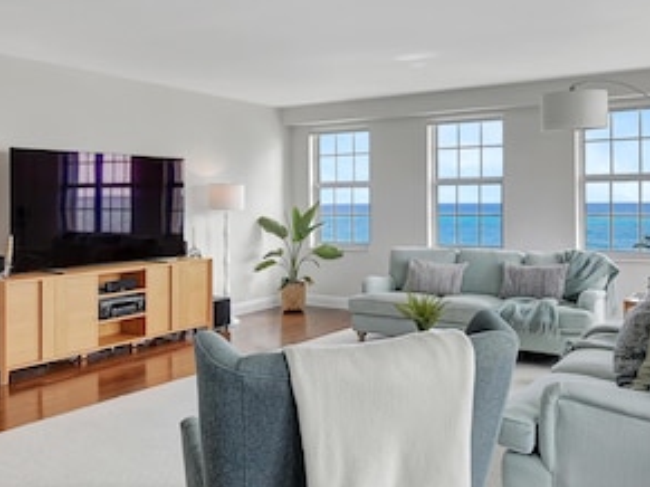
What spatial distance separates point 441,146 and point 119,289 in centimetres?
360

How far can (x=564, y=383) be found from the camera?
103 inches

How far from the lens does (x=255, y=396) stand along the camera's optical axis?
4.76ft

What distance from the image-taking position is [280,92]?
6938 millimetres

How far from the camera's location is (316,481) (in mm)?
1479

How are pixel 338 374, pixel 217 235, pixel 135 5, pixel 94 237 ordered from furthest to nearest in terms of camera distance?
pixel 217 235 → pixel 94 237 → pixel 135 5 → pixel 338 374

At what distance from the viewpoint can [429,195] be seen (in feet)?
23.9

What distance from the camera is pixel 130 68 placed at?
5737 millimetres

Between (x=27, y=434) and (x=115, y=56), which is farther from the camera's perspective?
(x=115, y=56)

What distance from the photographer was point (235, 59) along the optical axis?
208 inches

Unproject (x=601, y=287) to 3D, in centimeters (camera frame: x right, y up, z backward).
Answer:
(231, -35, -541)

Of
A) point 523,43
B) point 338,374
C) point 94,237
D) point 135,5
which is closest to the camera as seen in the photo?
point 338,374

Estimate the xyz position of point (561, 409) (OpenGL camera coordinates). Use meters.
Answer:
(0.88, -0.60, -2.45)

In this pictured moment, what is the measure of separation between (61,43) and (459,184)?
4.10 metres

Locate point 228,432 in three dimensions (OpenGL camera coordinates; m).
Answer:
(-0.19, -0.39, -1.49)

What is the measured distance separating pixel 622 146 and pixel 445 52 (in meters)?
2.21

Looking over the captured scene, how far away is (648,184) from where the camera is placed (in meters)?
5.86

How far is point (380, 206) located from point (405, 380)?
243 inches

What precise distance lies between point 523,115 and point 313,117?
251cm

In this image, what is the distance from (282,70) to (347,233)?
110 inches

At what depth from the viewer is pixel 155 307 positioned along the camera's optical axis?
6096 mm
